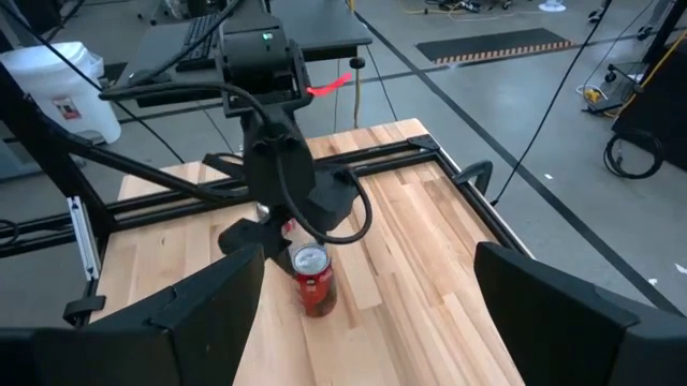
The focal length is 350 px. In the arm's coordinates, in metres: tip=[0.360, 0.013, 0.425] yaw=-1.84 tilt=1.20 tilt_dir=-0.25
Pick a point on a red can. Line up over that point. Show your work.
Red can: pixel (311, 261)
Where the gripper would land: below the picture
Offset right in the picture ≈ -0.068 m
Offset up in the picture ≈ 0.235 m
Picture right, in the arm's axes = (cos(yaw), sin(yaw)) = (cos(-1.84), sin(-1.84)) = (-0.266, -0.964)
Picture up, in the arm's axes = (-sin(yaw), cos(yaw)) = (0.964, -0.266)
Move = offset right * picture right + offset up * picture up = -0.068 * (-0.266, -0.964) + 0.235 * (0.964, -0.266) = (0.245, 0.003) m
Target = tip + move = (0.360, 0.013) + (0.245, 0.003) = (0.605, 0.016) m
Length of the move = sqrt(0.245^2 + 0.003^2) = 0.245 m
Lined up before the move (within 0.02 m)? 0.245 >= 0.02, so no
